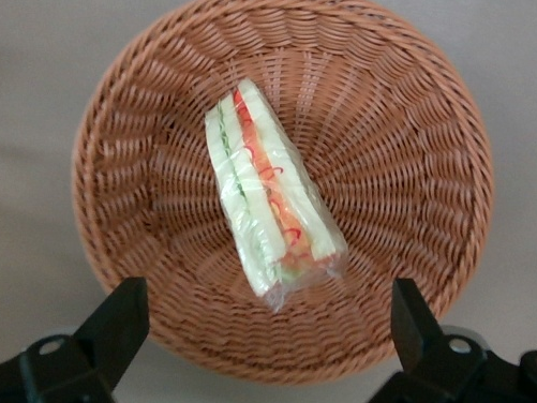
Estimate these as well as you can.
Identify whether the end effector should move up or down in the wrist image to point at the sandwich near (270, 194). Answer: up
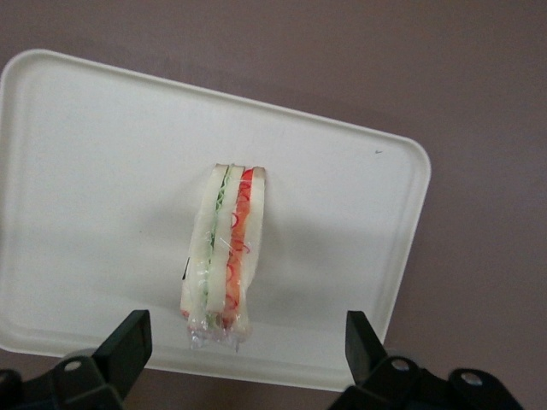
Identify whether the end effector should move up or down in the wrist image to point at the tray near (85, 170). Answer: up
